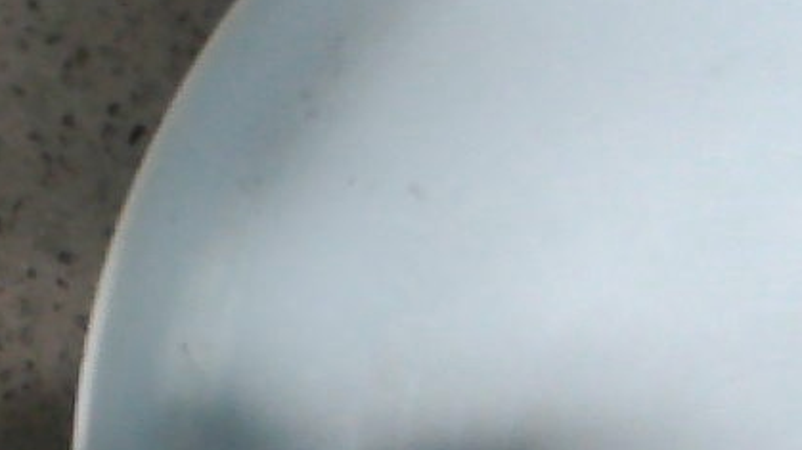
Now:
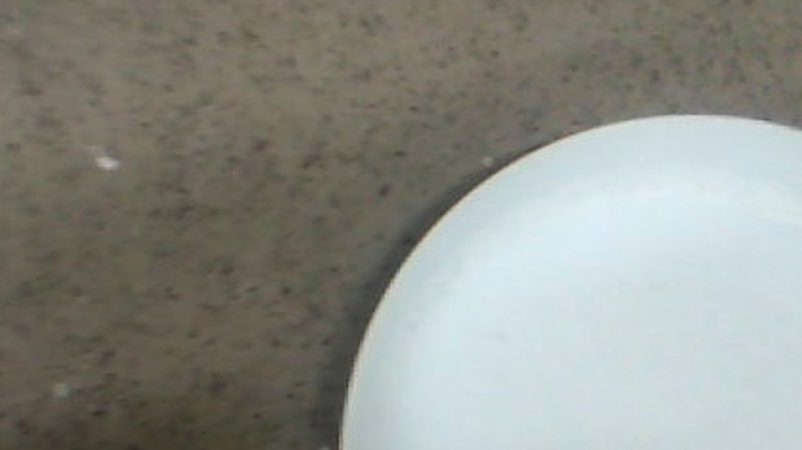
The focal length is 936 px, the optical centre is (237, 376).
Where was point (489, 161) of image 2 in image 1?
out of view
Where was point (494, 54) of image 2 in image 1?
out of view
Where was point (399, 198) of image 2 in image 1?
out of view
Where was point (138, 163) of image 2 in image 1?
out of view
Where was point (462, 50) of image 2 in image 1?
out of view
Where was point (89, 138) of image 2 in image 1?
out of view
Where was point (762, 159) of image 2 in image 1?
out of view
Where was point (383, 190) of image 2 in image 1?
out of view
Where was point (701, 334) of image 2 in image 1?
out of view
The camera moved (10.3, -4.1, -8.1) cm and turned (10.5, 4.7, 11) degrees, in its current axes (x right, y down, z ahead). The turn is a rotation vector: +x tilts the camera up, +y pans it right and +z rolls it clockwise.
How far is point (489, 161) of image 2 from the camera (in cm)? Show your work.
In image 1: out of view, so can't triangulate
Estimated depth ≈ 23.9 cm
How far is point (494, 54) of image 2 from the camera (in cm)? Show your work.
In image 1: out of view, so can't triangulate
Estimated depth ≈ 24.3 cm
